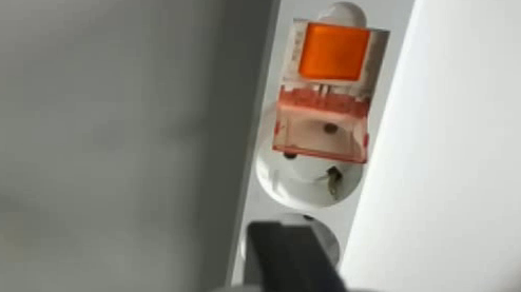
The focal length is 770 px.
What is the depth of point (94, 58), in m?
0.34
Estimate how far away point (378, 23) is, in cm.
26.4
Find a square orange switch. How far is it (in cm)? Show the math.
Location: (335, 42)
Opposite edges: (302, 50), (365, 57)
Size in pixels = √((365 - 302)² + (57 - 50)²) = 63 px
Actual size ≈ 2.2 cm
Distance from the camera = focal length × actual size / size in pixels = 770 × 2.2 / 63 = 26.9 cm
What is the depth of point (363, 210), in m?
0.35
